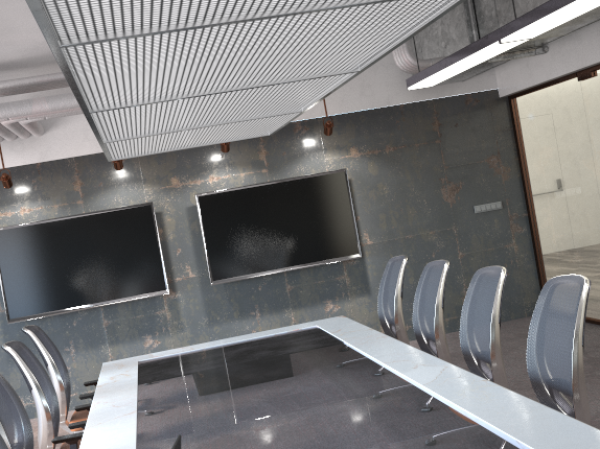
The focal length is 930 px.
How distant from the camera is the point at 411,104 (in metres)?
10.0

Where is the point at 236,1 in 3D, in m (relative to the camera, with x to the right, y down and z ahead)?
(-0.18, -0.64, 2.65)

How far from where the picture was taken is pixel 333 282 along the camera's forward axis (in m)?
9.88

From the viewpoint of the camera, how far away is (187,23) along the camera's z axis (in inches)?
110

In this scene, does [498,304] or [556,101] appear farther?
[556,101]

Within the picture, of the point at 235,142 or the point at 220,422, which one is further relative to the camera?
the point at 235,142

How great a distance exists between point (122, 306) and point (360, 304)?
2497mm

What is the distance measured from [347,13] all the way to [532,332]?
2028mm

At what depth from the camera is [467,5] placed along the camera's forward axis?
26.4 ft

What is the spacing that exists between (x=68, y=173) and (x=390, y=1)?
22.7 ft

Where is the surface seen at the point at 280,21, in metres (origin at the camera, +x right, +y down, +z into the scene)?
(-0.06, -0.67, 3.05)

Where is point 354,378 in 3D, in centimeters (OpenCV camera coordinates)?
(29, 81, 487)

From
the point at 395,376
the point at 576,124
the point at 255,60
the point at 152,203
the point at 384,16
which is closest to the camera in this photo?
the point at 384,16

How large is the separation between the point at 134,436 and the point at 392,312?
290 cm

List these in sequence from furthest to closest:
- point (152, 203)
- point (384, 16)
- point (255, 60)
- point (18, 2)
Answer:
point (152, 203)
point (18, 2)
point (255, 60)
point (384, 16)

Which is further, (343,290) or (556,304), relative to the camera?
(343,290)

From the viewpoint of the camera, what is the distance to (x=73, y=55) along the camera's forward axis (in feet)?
9.90

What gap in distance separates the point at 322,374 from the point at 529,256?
568 centimetres

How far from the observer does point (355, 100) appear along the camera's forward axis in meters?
9.93

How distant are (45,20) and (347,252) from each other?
753 cm

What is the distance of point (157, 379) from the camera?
5.91 m

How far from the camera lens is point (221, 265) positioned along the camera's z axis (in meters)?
9.56

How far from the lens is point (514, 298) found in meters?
10.2
